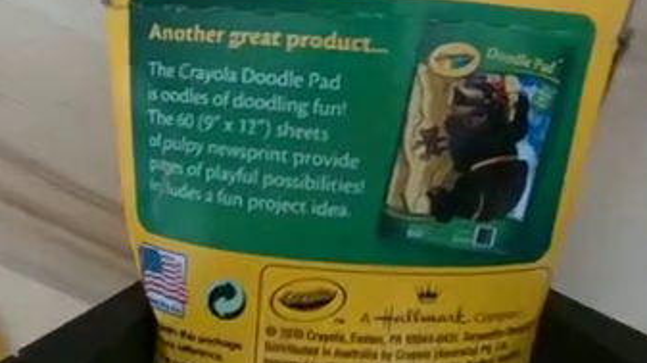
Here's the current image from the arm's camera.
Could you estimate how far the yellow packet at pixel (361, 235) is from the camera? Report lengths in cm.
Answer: Relative to the camera, the yellow packet at pixel (361, 235) sits at a depth of 7.9 cm.
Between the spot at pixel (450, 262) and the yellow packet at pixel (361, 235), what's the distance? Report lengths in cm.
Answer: The estimated distance from the yellow packet at pixel (361, 235) to the spot at pixel (450, 262) is 1.2 cm.
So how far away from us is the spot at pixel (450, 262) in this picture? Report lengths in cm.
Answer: From the lens, the spot at pixel (450, 262) is about 8.2 cm away.
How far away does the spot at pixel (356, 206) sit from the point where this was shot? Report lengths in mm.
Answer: From the lens, the spot at pixel (356, 206) is about 78 mm away.
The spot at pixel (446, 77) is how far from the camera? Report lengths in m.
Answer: In camera coordinates, the spot at pixel (446, 77) has a depth of 0.075 m.
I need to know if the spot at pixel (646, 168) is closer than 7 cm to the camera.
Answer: no
